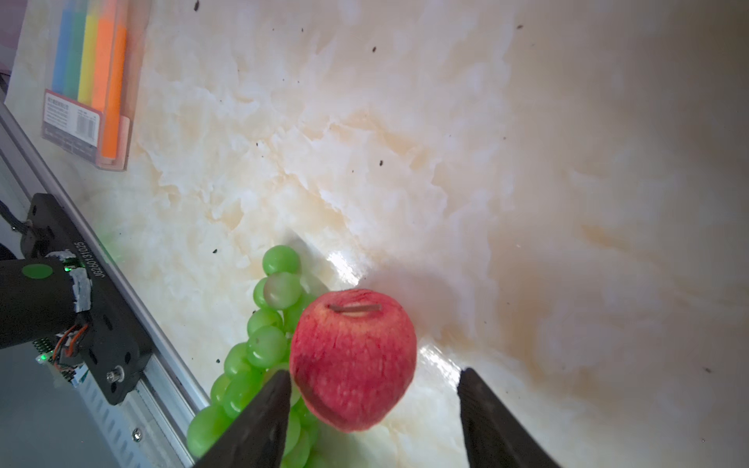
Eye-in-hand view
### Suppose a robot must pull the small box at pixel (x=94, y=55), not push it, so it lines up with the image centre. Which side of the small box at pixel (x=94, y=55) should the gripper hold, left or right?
Right

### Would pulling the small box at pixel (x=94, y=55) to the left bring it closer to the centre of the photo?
No

